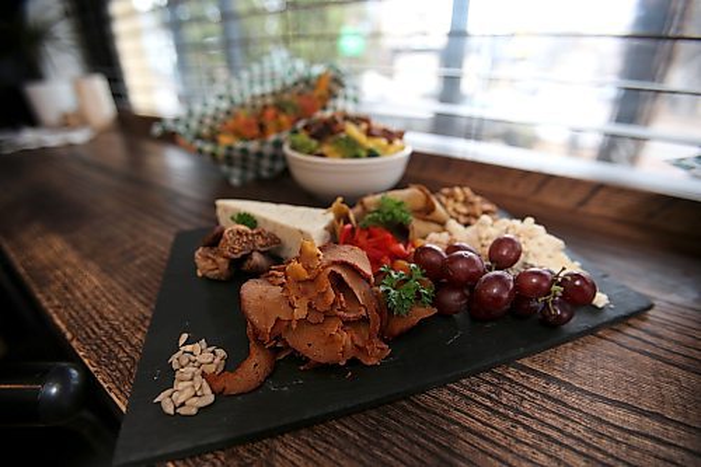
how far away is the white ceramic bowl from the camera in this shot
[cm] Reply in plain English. Measured from the camera, the white ceramic bowl is 42.8cm away.
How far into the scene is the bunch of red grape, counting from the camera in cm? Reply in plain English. The range from the camera to the bunch of red grape is 29.2cm.
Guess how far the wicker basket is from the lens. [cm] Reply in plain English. The distance between the camera and the wicker basket comes out to 57.4cm.
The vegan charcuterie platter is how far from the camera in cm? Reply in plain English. The vegan charcuterie platter is at a depth of 27.1cm.
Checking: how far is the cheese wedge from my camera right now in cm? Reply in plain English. The camera is separated from the cheese wedge by 35.9cm.
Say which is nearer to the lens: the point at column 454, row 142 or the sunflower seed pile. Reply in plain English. Between the point at column 454, row 142 and the sunflower seed pile, the one that comes first in depth is the sunflower seed pile.
